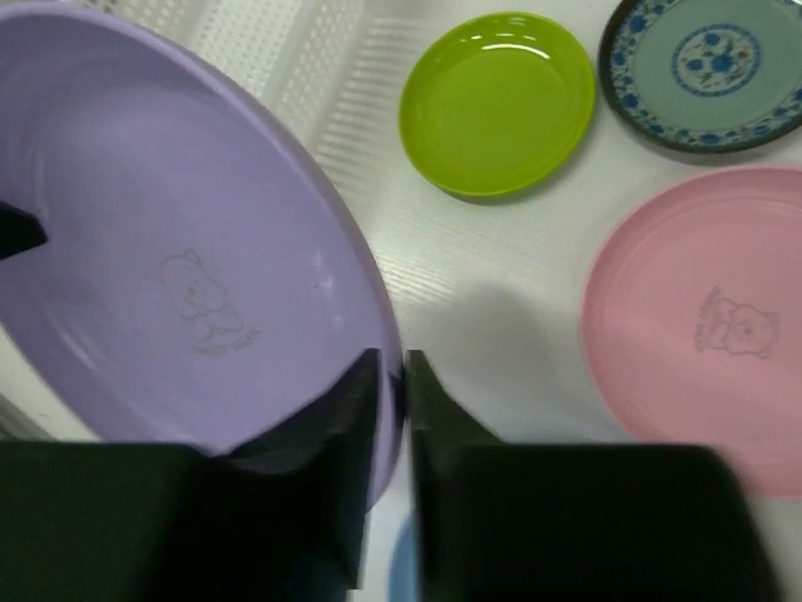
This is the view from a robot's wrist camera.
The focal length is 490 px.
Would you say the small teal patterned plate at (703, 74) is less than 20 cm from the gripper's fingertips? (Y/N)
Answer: N
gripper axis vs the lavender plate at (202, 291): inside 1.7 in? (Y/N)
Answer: N
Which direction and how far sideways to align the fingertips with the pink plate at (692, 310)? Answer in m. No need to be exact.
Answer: right by 0.19 m
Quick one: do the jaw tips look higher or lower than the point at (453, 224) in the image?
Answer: lower
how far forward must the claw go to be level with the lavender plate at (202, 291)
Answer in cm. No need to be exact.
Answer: 4 cm
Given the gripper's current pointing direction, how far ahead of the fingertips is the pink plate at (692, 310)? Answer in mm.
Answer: 122 mm
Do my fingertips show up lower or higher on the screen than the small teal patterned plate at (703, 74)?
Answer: lower
